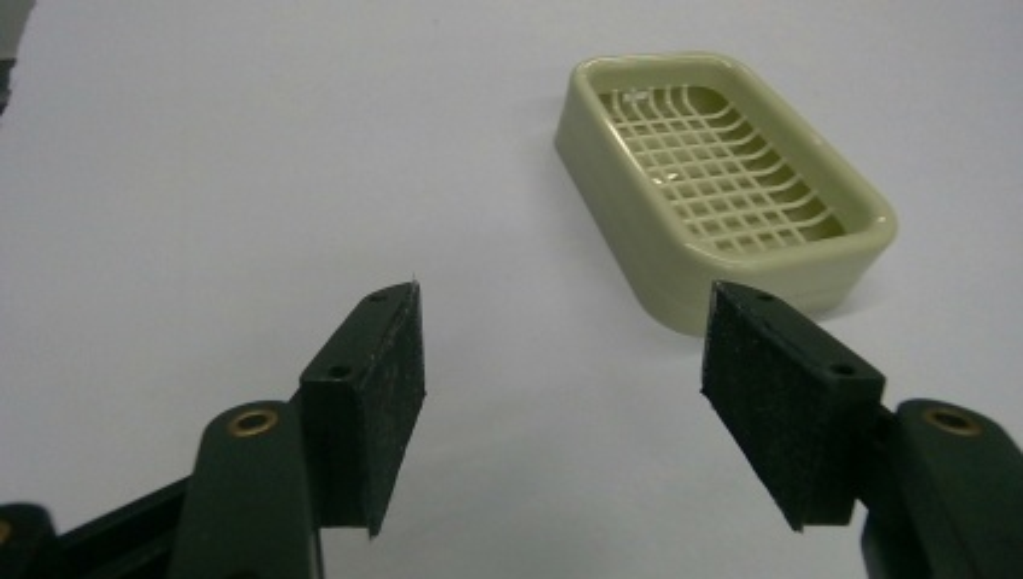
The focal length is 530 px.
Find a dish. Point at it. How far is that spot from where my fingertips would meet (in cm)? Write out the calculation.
Where the fingertips would meet: at (556, 324), depth ~ 11.4 cm
Dish: at (725, 182), depth ~ 20.2 cm
Forward = object depth - fingertip depth = 20.2 - 11.4 = 8.8 cm
Right of the fingertips ~ 7.3 cm
Down from the fingertips ~ -4.9 cm
Distance = sqrt(forward**2 + right**2 + down**2) = sqrt(8.8**2 + 7.3**2 + (-4.9)**2) = 12.4 cm
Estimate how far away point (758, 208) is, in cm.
19.1
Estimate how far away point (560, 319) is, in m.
0.17
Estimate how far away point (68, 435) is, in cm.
13.7
